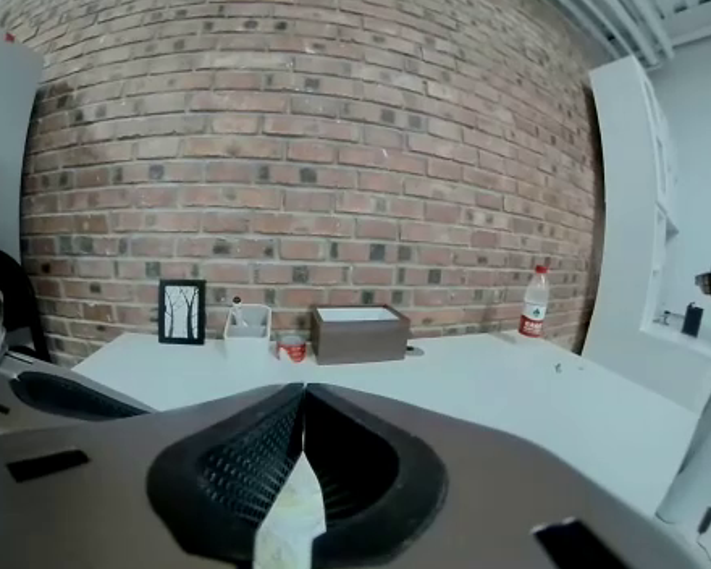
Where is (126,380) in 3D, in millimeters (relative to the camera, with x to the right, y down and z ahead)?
(-391, 180, 302)

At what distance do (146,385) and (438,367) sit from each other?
22.52 inches

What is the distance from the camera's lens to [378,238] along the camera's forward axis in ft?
1.981

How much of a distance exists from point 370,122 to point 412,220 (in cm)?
26.9

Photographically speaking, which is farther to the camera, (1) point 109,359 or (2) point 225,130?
(2) point 225,130

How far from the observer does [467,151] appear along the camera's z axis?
0.634m

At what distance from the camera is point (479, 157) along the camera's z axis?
0.650 metres

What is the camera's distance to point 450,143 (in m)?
0.613

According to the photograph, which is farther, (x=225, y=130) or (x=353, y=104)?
(x=353, y=104)

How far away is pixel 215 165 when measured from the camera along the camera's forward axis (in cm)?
45.1

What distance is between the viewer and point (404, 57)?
0.525 metres

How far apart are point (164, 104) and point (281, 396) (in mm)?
681

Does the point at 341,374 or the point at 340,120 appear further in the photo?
the point at 340,120

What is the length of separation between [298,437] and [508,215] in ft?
2.805

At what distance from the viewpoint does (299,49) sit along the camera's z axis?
44.3cm

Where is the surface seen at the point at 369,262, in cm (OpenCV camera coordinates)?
(3.5, -5.4, 60.9)

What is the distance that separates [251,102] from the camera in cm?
44.3

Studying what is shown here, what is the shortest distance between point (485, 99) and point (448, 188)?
1.141 feet

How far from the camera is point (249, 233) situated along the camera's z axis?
0.508 metres

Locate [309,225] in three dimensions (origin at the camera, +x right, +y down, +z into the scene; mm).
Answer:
(-105, -137, 546)

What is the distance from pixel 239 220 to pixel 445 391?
0.549 metres
